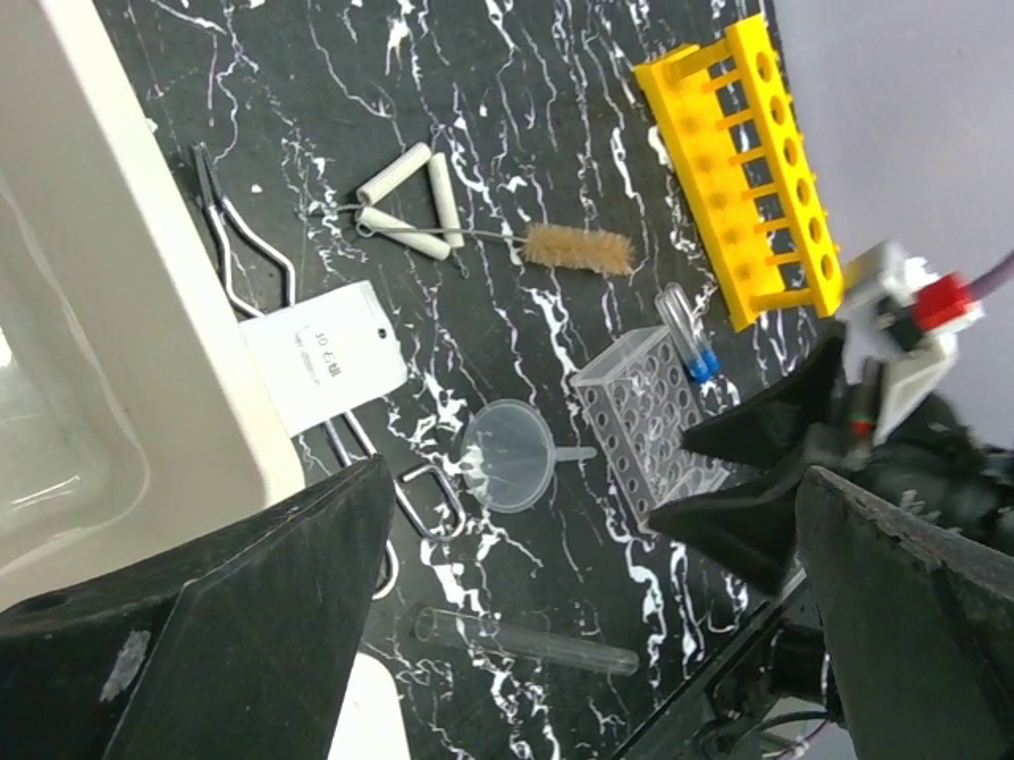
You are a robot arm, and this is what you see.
What is the length of the yellow holed rack seen at x=678, y=83 at its widest or tallest, whichever is longer? Reply in plain English.
Around 218 millimetres long.
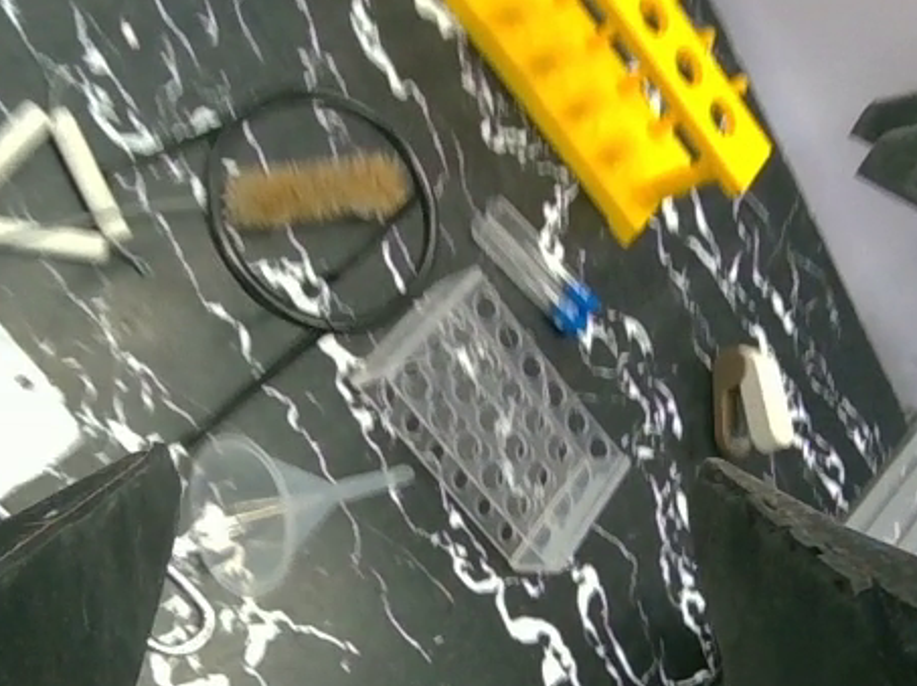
What is the length of the perforated rack seen at x=458, y=381 at its widest or tallest, whichever is longer? Reply in plain English.
Around 135 millimetres long.
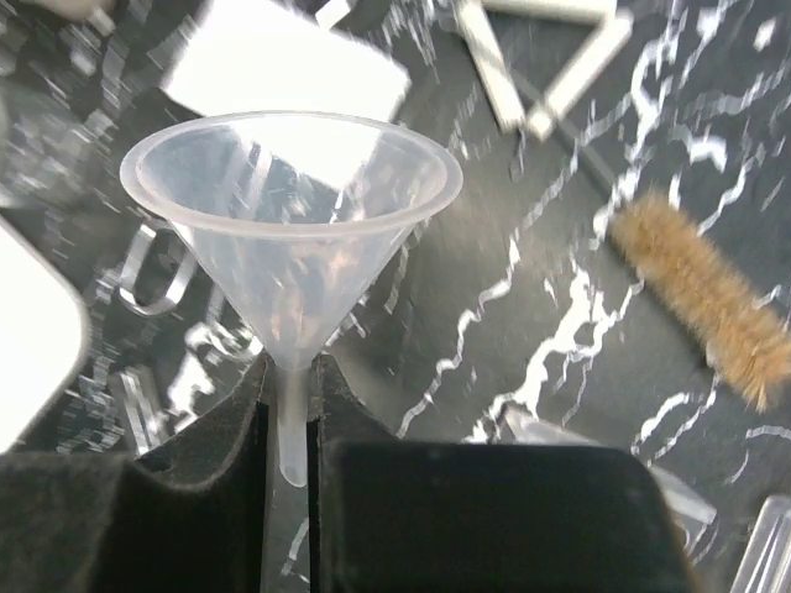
What is the length of the brush seen at x=755, y=351 at its widest or tallest, whichever is longer? Reply in plain English.
Around 89 millimetres long.
